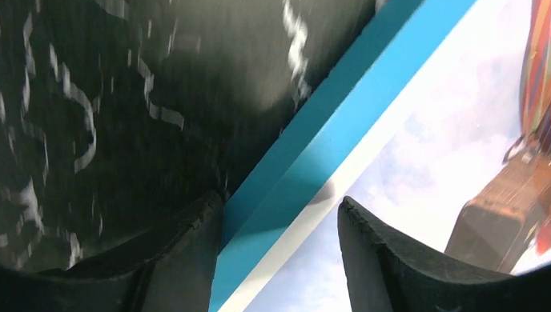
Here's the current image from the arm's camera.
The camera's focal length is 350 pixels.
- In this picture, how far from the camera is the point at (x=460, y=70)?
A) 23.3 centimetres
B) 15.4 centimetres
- B) 15.4 centimetres
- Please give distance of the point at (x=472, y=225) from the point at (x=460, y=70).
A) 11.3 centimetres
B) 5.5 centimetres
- A) 11.3 centimetres
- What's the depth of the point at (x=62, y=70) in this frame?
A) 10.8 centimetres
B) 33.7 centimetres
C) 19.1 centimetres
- A) 10.8 centimetres
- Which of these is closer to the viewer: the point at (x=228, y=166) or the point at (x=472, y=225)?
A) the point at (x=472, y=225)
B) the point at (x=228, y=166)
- B) the point at (x=228, y=166)
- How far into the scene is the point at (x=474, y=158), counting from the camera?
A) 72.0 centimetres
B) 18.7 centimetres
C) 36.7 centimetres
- B) 18.7 centimetres
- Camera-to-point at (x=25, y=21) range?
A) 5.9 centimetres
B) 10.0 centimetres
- B) 10.0 centimetres
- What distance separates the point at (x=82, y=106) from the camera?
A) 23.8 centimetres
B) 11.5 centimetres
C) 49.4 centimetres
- B) 11.5 centimetres
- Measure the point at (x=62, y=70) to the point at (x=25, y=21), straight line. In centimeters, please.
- 1.6 centimetres
